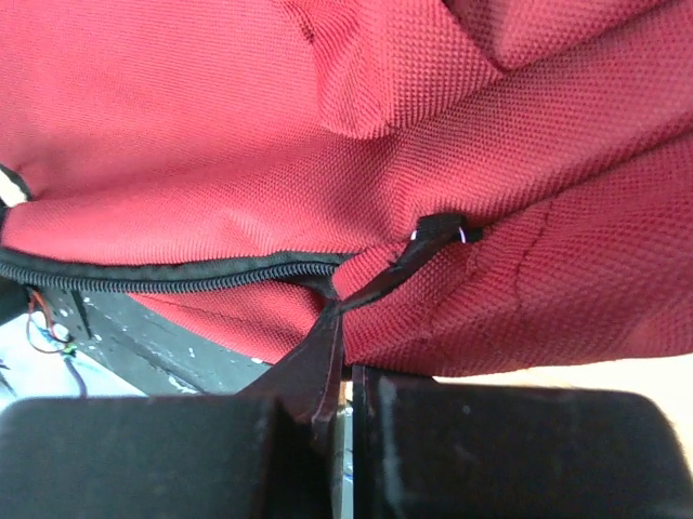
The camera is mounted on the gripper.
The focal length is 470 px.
Is the gap between the camera and point (593,330) smaller than 8.2 inches?

Yes.

Estimate how far point (164,109) lies from point (357,311) in the physical scene. Use inches.

Somewhere around 4.7 inches.

I'd like the distance from the camera to point (431,289). Use inches.

It's about 4.6 inches away.

What's the z-distance of point (133,114) from the camera in inches?

Its depth is about 7.4 inches.

Estimate, in the real 3D scene, the distance from point (593,330) to point (133,114). Use inches.

Somewhere around 7.1 inches.

Please tell me the depth of point (340,242) as seen from the camera. Use inches.

Roughly 5.4 inches from the viewpoint.

i need the depth for point (357,311)
Use inches.

Point (357,311) sits about 4.8 inches away.

